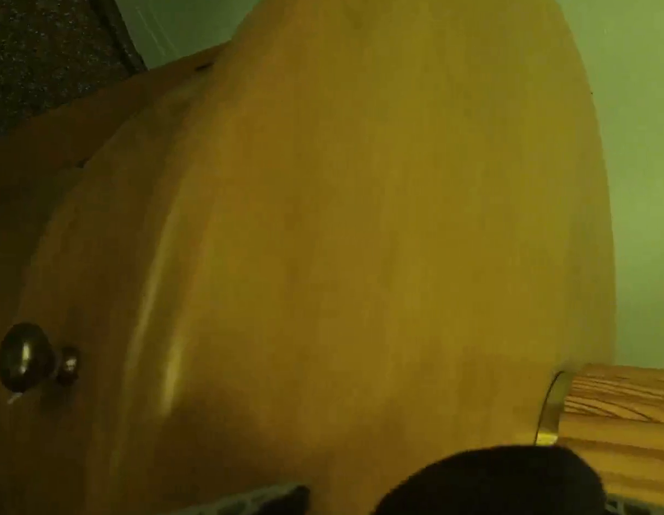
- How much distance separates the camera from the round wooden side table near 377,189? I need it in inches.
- 5.8 inches
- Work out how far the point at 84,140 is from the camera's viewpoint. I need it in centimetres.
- 33.7 centimetres
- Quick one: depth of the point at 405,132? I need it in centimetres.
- 15.9 centimetres
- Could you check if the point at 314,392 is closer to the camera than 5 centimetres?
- No
